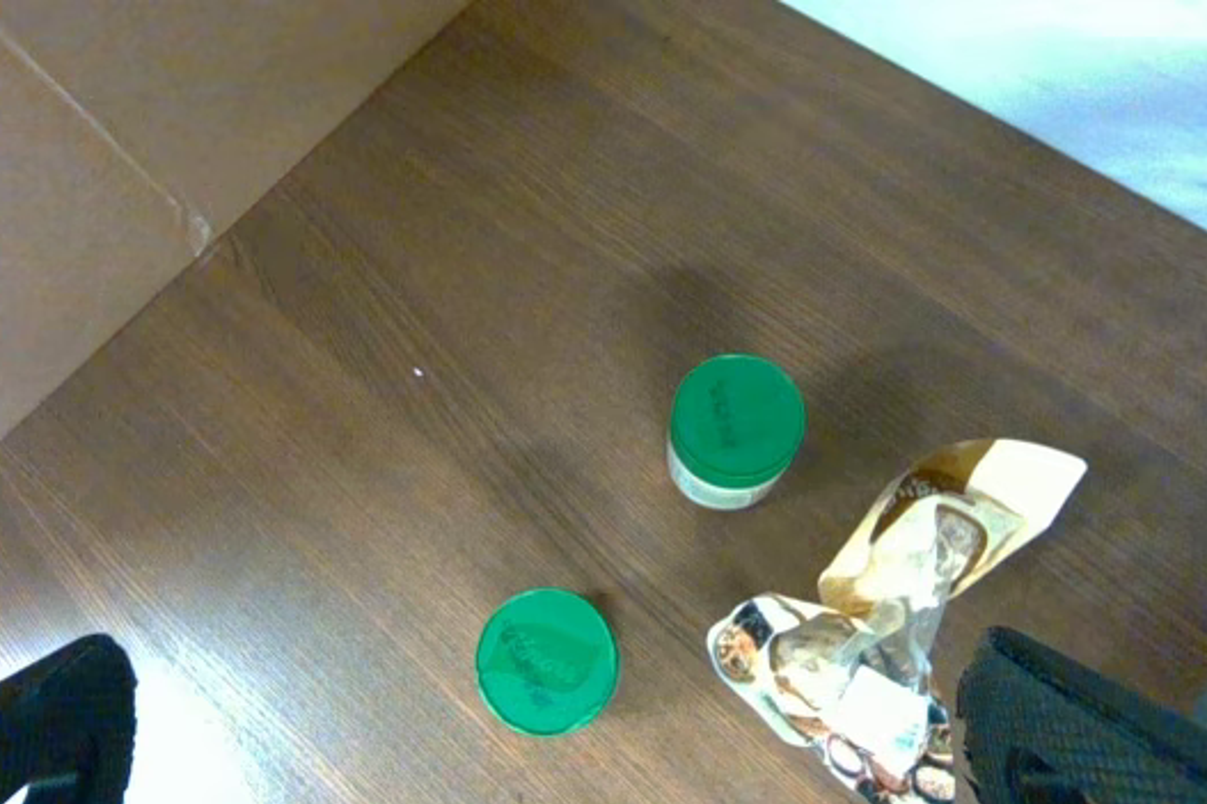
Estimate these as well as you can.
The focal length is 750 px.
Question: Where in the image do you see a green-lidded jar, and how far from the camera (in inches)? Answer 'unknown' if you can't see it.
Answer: (546, 665), 13.5 inches

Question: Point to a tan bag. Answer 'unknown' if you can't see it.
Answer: (956, 516)

